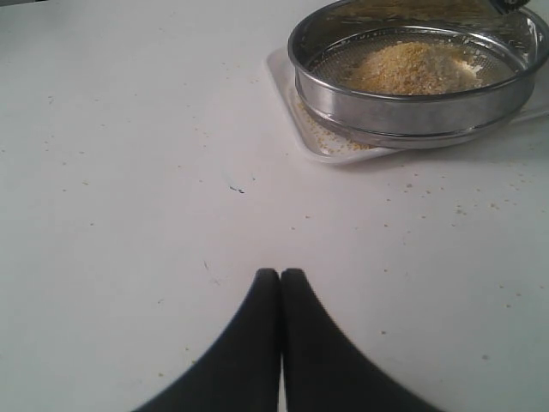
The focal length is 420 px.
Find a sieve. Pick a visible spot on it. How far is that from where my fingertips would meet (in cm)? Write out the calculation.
Where the fingertips would meet: pixel (278, 299), depth ≈ 12.0 cm
Sieve: pixel (506, 51), depth ≈ 38.8 cm
Forward = object depth - fingertip depth = 38.8 - 12.0 = 26.8 cm
Right of the fingertips ≈ 21.1 cm
Down from the fingertips ≈ -15.5 cm
Distance = sqrt(forward^2 + right^2 + down^2) = sqrt(26.8^2 + 21.1^2 + (-15.5)^2) = 37.5 cm
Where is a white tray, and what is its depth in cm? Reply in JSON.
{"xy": [321, 145], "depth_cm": 35.2}
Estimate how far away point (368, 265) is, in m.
0.265
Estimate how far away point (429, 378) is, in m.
0.213
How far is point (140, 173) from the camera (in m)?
0.352
